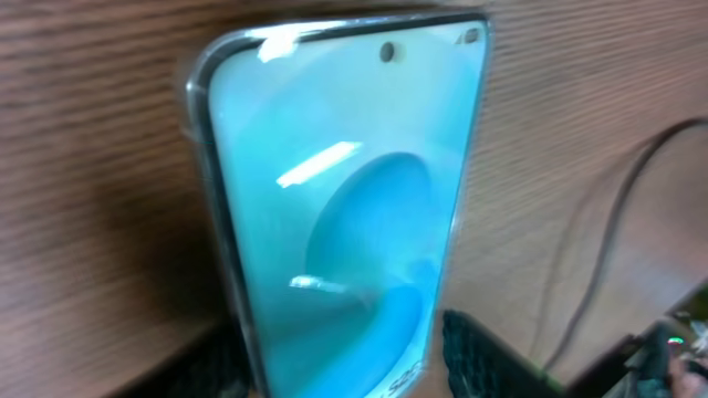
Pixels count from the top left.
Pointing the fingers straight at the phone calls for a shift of 0.3 cm left and 5.9 cm up.
